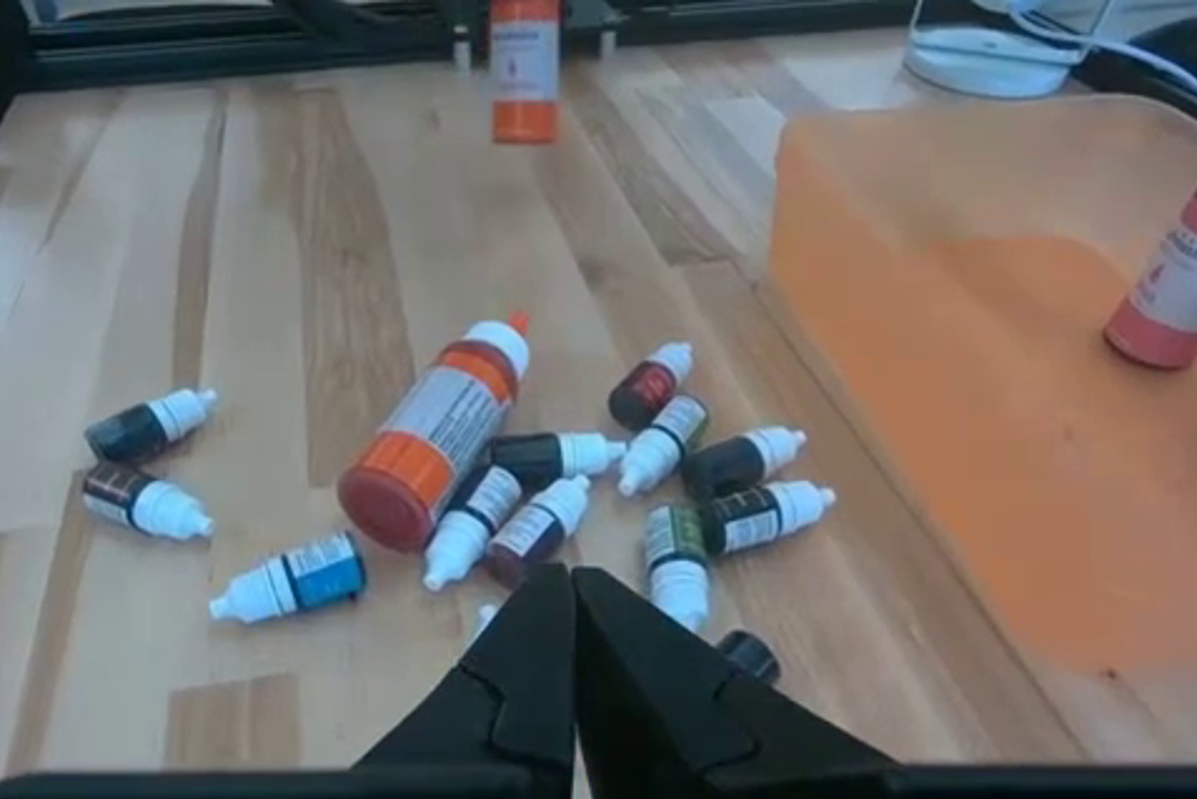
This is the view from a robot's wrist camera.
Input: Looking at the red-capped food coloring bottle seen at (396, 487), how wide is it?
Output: 3.2 cm
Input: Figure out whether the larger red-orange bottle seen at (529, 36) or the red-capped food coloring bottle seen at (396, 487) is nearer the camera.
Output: the red-capped food coloring bottle
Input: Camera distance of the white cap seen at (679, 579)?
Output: 24.9 cm
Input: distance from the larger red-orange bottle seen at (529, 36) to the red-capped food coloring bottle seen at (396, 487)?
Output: 26.6 cm
